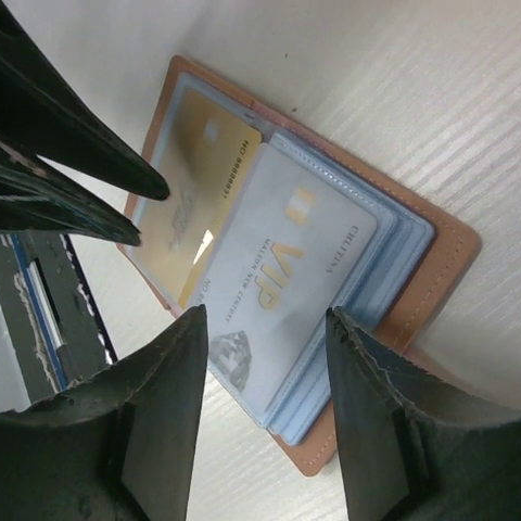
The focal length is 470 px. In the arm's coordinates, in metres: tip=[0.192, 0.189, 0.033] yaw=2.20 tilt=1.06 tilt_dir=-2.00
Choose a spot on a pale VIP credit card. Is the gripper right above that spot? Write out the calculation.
Pale VIP credit card: at (296, 233)
Where the gripper would land: (304, 308)
Gap right in the picture ~ -0.004 m
Gap up in the picture ~ 0.027 m
Picture right, in the arm's axes = (cos(yaw), sin(yaw)) = (cos(2.20), sin(2.20)) = (-0.589, 0.808)
Picture up, in the arm's axes = (-sin(yaw), cos(yaw)) = (-0.808, -0.589)
Move = gap right * picture right + gap up * picture up = -0.004 * (-0.589, 0.808) + 0.027 * (-0.808, -0.589) = (-0.019, -0.019) m
Target = tip + move = (0.192, 0.189) + (-0.019, -0.019) = (0.173, 0.170) m
Length of the move = sqrt((-0.019)**2 + (-0.019)**2) = 0.027 m
Lined up (within 0.02 m)? 0.027 >= 0.02, so no
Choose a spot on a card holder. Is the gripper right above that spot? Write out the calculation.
Card holder: at (405, 303)
Where the gripper would land: (304, 308)
Gap right in the picture ~ 0.035 m
Gap up in the picture ~ 0.004 m
Picture right, in the arm's axes = (cos(yaw), sin(yaw)) = (cos(2.20), sin(2.20)) = (-0.589, 0.808)
Picture up, in the arm's axes = (-sin(yaw), cos(yaw)) = (-0.808, -0.589)
Move = gap right * picture right + gap up * picture up = 0.035 * (-0.589, 0.808) + 0.004 * (-0.808, -0.589) = (-0.024, 0.026) m
Target = tip + move = (0.192, 0.189) + (-0.024, 0.026) = (0.168, 0.215) m
Length of the move = sqrt((-0.024)**2 + 0.026**2) = 0.035 m
Lined up (within 0.02 m)? 0.035 >= 0.02, so no
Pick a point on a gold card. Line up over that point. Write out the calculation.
Gold card: at (206, 145)
Where the gripper would land: (304, 308)
Gap right in the picture ~ -0.052 m
Gap up in the picture ~ 0.065 m
Picture right, in the arm's axes = (cos(yaw), sin(yaw)) = (cos(2.20), sin(2.20)) = (-0.589, 0.808)
Picture up, in the arm's axes = (-sin(yaw), cos(yaw)) = (-0.808, -0.589)
Move = gap right * picture right + gap up * picture up = -0.052 * (-0.589, 0.808) + 0.065 * (-0.808, -0.589) = (-0.022, -0.080) m
Target = tip + move = (0.192, 0.189) + (-0.022, -0.080) = (0.170, 0.109) m
Length of the move = sqrt((-0.022)**2 + (-0.080)**2) = 0.083 m
Lined up before the move (within 0.02 m)? 0.083 >= 0.02, so no
